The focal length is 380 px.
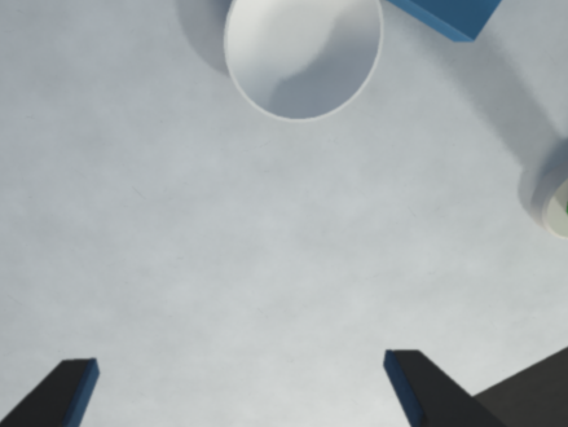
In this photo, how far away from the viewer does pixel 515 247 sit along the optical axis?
0.48 m

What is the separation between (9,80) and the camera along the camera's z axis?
0.32 m

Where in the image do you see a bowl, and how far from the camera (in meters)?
(303, 34), 0.340 meters

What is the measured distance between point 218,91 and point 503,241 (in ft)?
1.20

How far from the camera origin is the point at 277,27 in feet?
1.10

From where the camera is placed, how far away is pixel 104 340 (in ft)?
1.50

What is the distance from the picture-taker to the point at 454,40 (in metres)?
0.36

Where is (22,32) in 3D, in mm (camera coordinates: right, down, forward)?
(-233, -160, 305)

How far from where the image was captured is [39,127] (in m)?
0.34

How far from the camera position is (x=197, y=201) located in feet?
1.30

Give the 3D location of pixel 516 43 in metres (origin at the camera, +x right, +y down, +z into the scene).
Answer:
(0.211, -0.158, 0.378)

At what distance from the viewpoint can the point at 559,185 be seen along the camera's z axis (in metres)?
0.43
